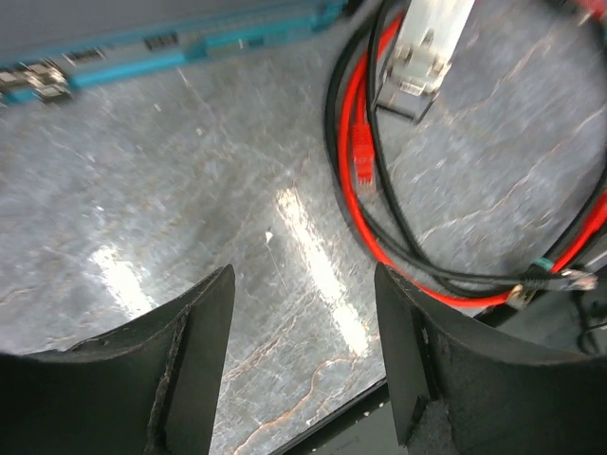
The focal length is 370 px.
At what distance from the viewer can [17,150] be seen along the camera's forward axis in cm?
19.1

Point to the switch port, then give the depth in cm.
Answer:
(37,81), 17.5 cm

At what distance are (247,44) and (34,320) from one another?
19.2 centimetres

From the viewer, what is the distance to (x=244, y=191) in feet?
0.732

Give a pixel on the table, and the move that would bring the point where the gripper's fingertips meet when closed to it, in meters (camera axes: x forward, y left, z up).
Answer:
(190, 218), offset (0.066, 0.067, 0.025)

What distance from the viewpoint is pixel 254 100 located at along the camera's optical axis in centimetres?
22.2

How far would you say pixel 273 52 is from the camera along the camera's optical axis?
22.4cm

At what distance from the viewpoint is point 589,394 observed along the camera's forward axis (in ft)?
0.133

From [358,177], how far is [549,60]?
190 millimetres

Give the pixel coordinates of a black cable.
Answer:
(395, 205)

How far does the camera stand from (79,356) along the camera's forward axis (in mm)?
64

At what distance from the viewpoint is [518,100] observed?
0.897 ft

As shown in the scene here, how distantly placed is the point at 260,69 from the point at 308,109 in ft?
0.122

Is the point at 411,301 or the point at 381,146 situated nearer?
the point at 411,301

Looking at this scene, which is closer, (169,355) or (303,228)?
(169,355)

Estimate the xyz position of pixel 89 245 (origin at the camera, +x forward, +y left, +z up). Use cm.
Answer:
(20.2, 12.0, -0.9)

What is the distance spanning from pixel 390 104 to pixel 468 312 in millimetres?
158

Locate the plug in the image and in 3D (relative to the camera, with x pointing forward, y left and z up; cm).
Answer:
[360,152], at (22.4, -3.1, 4.6)

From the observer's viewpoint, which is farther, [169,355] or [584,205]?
[584,205]

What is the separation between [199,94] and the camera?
0.702ft

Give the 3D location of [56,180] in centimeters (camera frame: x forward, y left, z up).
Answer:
(19.6, 13.5, 2.6)
